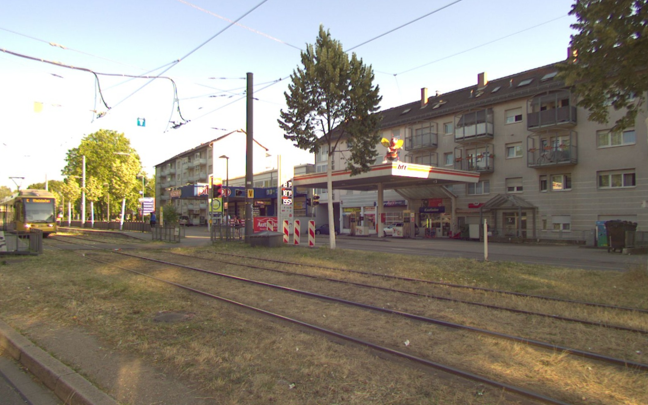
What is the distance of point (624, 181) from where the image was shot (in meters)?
30.3

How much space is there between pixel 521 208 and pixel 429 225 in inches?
439

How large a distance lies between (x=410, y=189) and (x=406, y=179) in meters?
8.87

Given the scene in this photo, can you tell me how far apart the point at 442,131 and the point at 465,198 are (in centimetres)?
700

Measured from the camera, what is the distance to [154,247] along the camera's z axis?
19793 millimetres

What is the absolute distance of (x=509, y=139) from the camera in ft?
119

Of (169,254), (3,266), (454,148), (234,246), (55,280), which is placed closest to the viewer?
(55,280)

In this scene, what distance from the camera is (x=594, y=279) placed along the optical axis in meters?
8.89

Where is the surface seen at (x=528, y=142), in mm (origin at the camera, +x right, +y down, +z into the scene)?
(16816, -4788, 34769)

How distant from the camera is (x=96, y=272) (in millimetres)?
10567

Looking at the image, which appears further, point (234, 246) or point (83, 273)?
point (234, 246)

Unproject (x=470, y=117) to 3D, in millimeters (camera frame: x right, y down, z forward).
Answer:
(13382, -7569, 38531)

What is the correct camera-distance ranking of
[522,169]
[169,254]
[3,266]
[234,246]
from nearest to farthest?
[3,266]
[169,254]
[234,246]
[522,169]

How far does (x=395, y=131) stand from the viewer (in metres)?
46.0

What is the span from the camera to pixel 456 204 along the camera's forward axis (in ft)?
131

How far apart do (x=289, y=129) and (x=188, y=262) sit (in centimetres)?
593

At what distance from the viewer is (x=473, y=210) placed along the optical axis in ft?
126

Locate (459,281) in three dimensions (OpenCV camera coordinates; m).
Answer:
(2.99, 1.71, 9.24)

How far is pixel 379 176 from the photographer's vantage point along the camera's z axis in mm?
29182

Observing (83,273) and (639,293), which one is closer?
(639,293)

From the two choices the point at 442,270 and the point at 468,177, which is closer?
the point at 442,270

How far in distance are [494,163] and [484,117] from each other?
3.99m

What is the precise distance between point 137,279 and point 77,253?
31.7 ft
